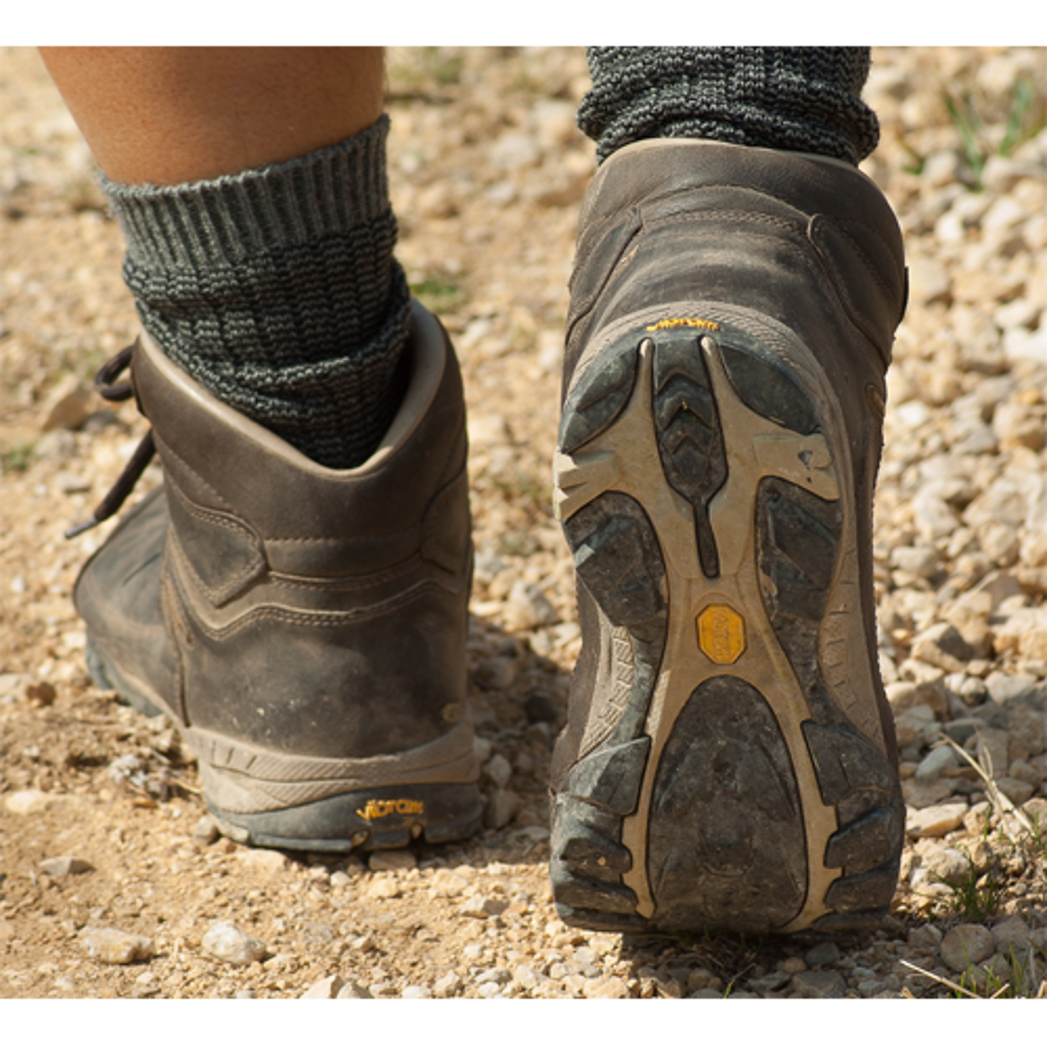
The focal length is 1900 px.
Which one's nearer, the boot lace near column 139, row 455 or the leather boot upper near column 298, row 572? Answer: The leather boot upper
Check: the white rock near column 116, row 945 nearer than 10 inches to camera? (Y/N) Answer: N
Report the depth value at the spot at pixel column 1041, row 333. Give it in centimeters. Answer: ~86.6 centimeters
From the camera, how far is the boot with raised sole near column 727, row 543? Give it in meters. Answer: ~0.492 meters
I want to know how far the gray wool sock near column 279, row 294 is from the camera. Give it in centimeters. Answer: ~59.0 centimeters
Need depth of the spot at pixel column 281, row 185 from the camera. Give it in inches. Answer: ~22.8 inches
